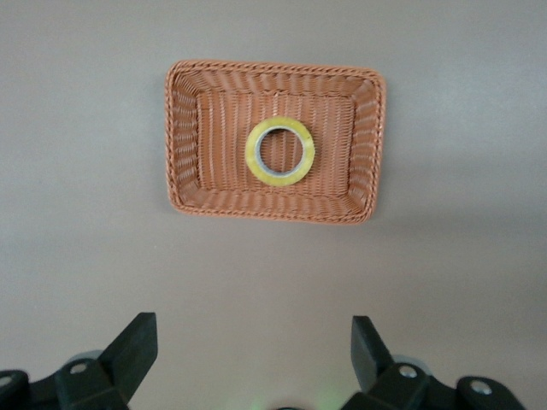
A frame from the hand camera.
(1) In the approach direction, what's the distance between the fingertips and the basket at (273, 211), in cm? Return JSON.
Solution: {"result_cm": 40}
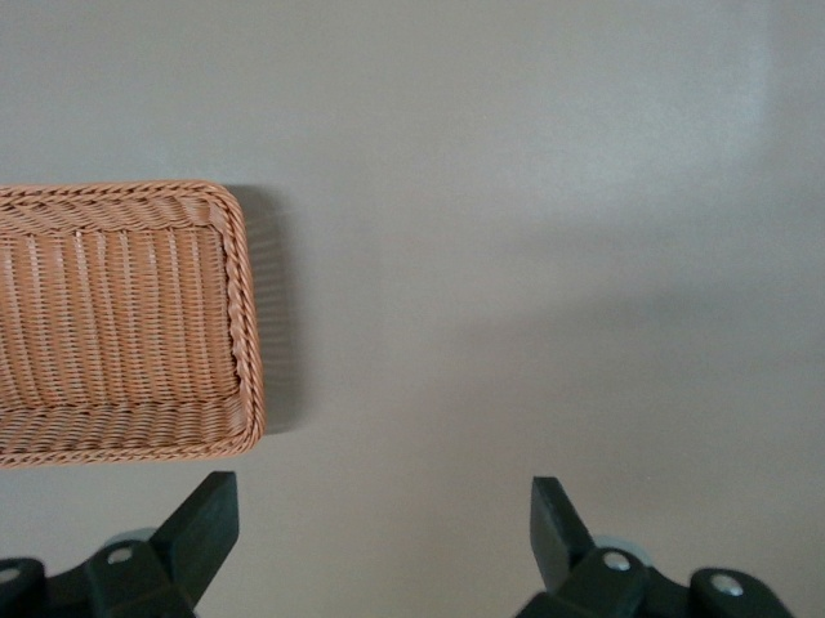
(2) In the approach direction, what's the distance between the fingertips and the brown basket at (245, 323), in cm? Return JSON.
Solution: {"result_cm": 27}
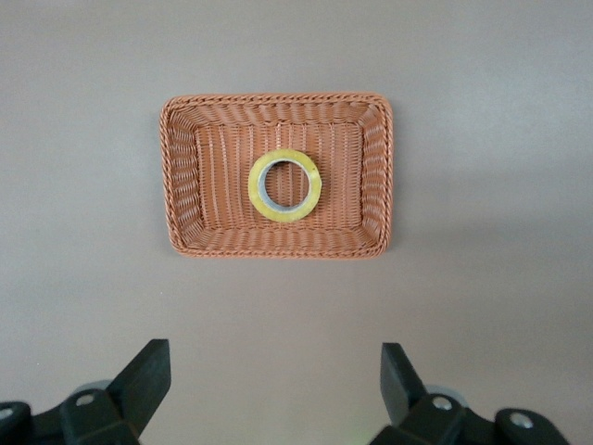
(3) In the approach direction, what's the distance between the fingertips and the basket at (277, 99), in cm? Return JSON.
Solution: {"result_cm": 38}
